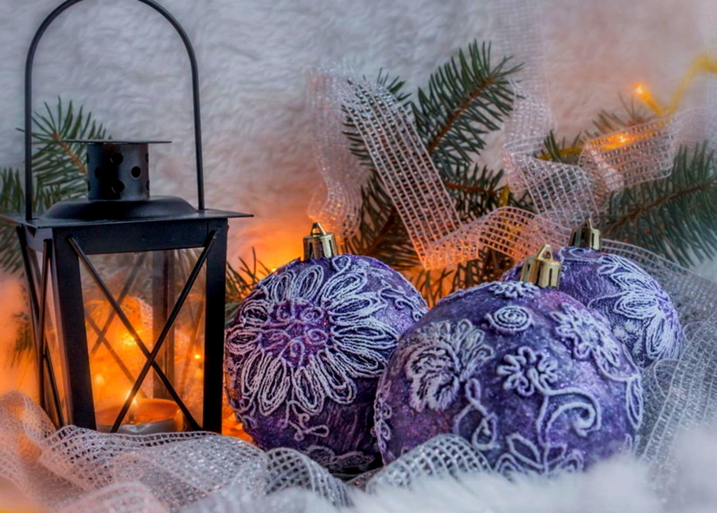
Do you think the lantern cross brace at (139,339) or the large purple bauble at (511,380) is closer to the camera? Should be the large purple bauble.
I'd like to know the width of the white net ribbon at (430,189). Approximately 2.2 centimeters.
How far off is the evergreen sprig at (455,158) from whoever took this picture? Close to 54.0 centimeters.
Compute the real length of the lantern cross brace at (139,339). It measures roughly 7.5 centimeters.
Depth to the candle inside lantern at (143,417), please. Maybe 43.6 centimeters.
What's the actual width across the large purple bauble at (511,380)? Around 7.3 centimeters across.
